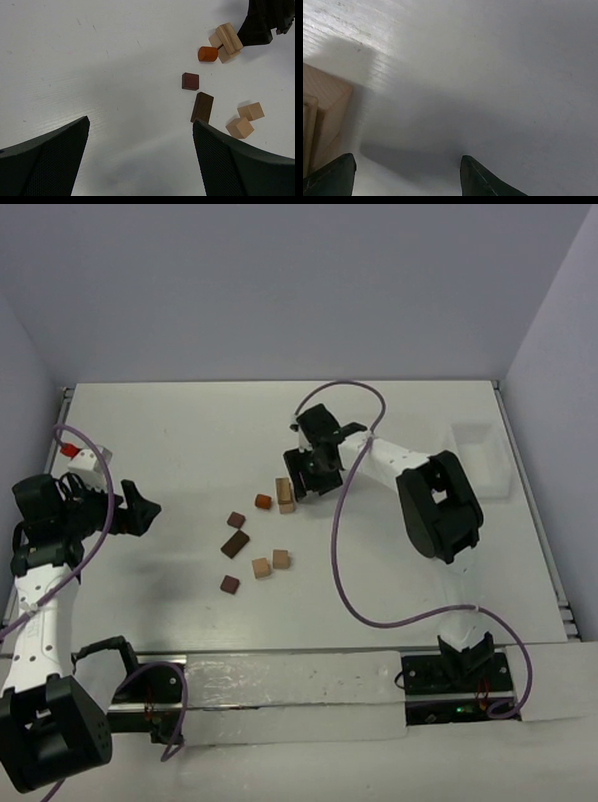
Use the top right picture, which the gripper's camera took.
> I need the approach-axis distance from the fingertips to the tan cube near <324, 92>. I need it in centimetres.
0.9 cm
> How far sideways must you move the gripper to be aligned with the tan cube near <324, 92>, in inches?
left 1.3 in
